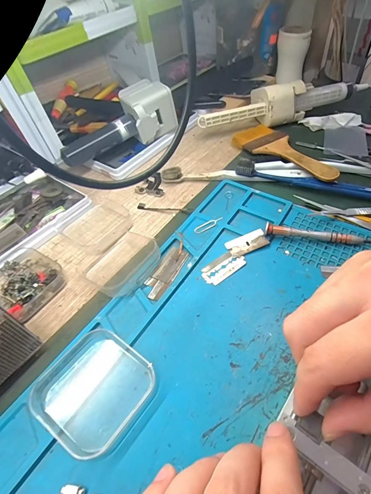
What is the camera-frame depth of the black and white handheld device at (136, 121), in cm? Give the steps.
Edges: (60, 155), (172, 98)
True size parallel to the image plane: about 16.0 cm
Apparent size = sqrt((172 - 60)^2 + (155 - 98)^2) = 126 px
Focal length: about 280 px
Depth = focal length * true size / apparent size = 280 * 16.0 / 126 = 35.6 cm
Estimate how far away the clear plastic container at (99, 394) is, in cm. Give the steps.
Edges: (139, 353), (54, 438)
True size parallel to the image plane: about 8.1 cm
Apparent size = sqrt((139 - 54)^2 + (438 - 353)^2) = 120 px
Depth = focal length * true size / apparent size = 280 * 8.1 / 120 = 18.9 cm
